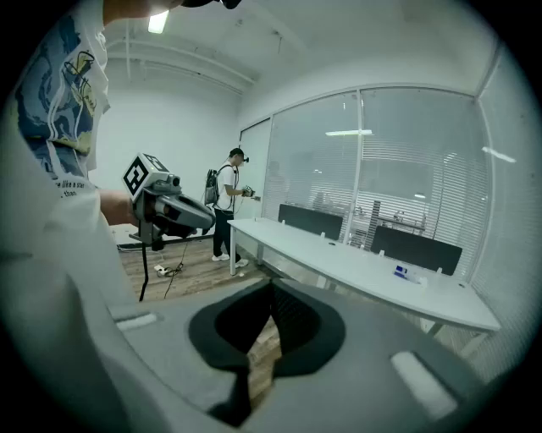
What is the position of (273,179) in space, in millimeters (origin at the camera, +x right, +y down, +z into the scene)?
(39, -497, 1765)

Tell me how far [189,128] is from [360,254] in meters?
3.23

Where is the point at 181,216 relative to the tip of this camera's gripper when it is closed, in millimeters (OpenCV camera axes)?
(-143, -51, 83)

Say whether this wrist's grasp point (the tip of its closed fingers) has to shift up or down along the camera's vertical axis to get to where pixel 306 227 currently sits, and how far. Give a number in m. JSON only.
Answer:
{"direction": "down", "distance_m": 0.084}

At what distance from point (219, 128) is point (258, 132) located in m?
1.00

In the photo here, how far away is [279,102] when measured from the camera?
65.57 inches

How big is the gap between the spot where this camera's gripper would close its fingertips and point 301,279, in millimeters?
1689

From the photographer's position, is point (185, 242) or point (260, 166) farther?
point (185, 242)

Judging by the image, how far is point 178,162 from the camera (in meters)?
1.96

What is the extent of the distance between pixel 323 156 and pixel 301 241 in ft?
3.03

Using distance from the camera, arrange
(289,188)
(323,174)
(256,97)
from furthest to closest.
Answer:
1. (256,97)
2. (289,188)
3. (323,174)

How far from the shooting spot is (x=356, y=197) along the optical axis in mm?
1038

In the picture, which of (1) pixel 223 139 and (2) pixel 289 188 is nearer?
(2) pixel 289 188

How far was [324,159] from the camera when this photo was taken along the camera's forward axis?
4.078 ft

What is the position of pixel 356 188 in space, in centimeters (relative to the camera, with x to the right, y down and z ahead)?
(77.7, -24.4, 103.3)

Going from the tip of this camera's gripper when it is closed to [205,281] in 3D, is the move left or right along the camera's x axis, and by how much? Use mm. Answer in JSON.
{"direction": "left", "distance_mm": 818}

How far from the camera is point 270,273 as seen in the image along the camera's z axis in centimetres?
175.2

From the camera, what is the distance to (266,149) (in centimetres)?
186.3

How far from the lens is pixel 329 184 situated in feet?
4.01

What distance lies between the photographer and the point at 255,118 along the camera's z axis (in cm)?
208.9

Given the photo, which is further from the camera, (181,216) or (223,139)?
(223,139)

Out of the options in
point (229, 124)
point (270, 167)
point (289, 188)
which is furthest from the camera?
point (229, 124)

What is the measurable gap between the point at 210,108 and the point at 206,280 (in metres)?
3.19

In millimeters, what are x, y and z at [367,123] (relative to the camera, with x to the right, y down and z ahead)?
(933, -888, 896)

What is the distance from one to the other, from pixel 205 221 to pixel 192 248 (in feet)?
7.86

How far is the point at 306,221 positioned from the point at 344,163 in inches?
28.33

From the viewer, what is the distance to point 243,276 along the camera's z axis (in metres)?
1.60
